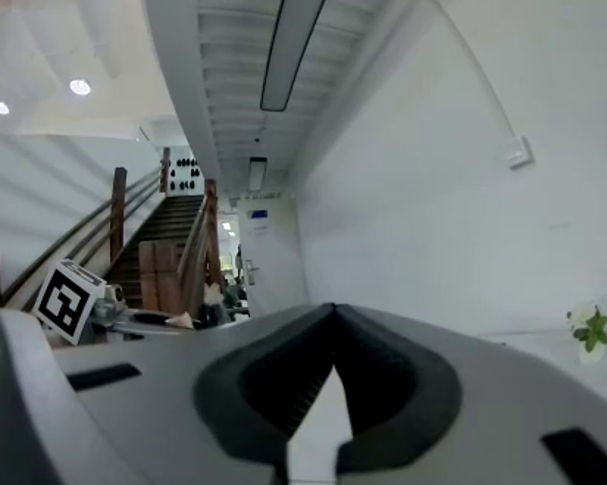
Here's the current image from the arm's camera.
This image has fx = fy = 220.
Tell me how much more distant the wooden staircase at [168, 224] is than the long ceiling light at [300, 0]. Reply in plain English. Around 333.4cm deeper.
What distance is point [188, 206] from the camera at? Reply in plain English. Its depth is about 477.9cm.
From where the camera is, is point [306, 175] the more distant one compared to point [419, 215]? yes
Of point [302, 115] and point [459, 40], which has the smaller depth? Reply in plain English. Point [459, 40], it seems.
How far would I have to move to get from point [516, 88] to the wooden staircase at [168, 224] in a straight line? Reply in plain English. I get 483.2cm.
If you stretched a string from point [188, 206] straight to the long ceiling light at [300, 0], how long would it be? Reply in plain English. That's roughly 486.1cm.
